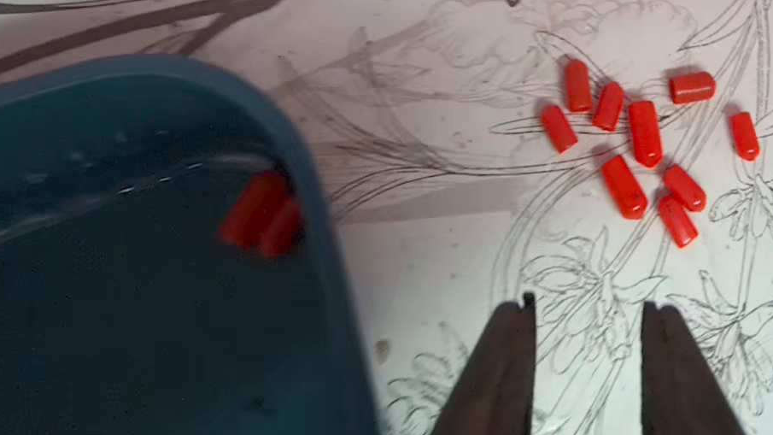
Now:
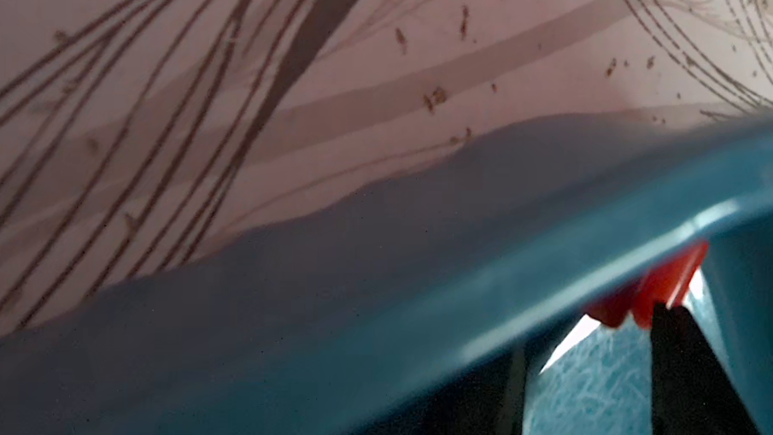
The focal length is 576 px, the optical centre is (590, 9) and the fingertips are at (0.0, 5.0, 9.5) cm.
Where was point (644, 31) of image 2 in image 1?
[300, 103]
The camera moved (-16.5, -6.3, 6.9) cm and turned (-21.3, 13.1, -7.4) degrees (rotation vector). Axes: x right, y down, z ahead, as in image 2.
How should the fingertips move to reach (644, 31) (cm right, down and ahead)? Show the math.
Same point in image 1: (300, 103)
Lens distortion: small
Corrected for the turn = (300, 103) rotated by (21.3, -13.1, 7.4) degrees = (102, -173)
Disparity in x = 102 - 644 = -542 px
Pixels from centre = 102 - 590 = -488 px
Depth = (focal length · move right - pixels from centre · move ahead) / disparity = (576 · (-16.5) - (-488) · 6.9) / (-542) = (-9504 - (-3367.2)) / (-542) = -6136.8 / (-542) = 11.3 cm
Right of the camera = (x - centre x) · depth / focal length = (644 - 590) · 11.3 / 576 = 1.1 cm
Down from the camera = (y - centre y) · depth / focal length = (31 - 9) · 11.3 / 576 = 0.4 cm
Offset = (right, down, depth) - fingertips = (1.1, 0.4, 11.3) - (0.0, 5.0, 9.5) = (1.1, -4.6, 1.8) cm
Would closing now pinch that exact spot? no
